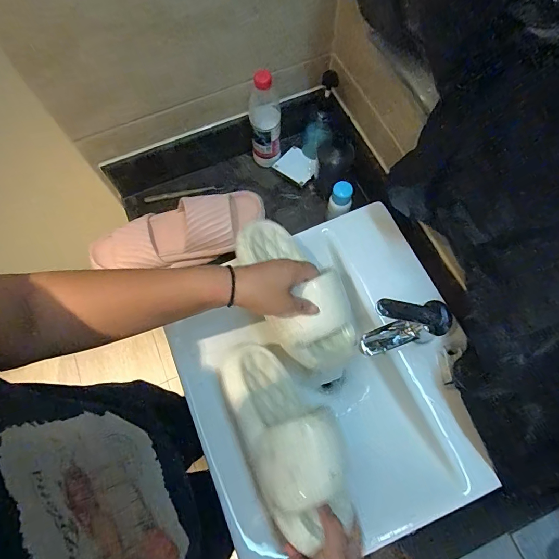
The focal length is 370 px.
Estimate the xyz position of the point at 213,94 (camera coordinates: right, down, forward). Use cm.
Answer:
(-12.3, -34.5, 68.3)

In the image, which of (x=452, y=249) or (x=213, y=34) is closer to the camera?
(x=452, y=249)

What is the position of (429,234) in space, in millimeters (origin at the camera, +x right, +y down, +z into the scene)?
(211, -63, 515)

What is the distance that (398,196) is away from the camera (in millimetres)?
527

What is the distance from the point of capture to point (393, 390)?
580mm

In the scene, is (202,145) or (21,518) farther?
(202,145)

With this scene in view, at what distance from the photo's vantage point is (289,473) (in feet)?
1.342

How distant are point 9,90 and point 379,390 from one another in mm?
720

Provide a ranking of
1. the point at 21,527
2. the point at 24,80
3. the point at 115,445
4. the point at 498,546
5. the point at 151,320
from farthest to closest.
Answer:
the point at 24,80 > the point at 498,546 > the point at 151,320 > the point at 115,445 > the point at 21,527

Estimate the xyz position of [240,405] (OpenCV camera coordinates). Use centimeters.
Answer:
(-4.9, 15.8, 46.1)

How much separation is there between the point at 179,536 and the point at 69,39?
636 mm

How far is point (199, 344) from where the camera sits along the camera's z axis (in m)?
0.571

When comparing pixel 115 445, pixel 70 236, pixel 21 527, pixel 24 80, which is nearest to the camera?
pixel 21 527

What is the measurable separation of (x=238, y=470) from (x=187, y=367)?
0.534ft

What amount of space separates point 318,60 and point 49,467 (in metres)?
0.745

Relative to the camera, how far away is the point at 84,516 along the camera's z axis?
25.3 cm

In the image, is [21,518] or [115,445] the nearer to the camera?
[21,518]

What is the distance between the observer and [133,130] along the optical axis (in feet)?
2.224

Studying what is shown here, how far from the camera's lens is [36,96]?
0.557m

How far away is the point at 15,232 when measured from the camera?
71.3 centimetres

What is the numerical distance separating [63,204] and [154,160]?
199 mm

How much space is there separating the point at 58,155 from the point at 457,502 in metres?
0.826

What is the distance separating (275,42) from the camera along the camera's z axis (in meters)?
0.648
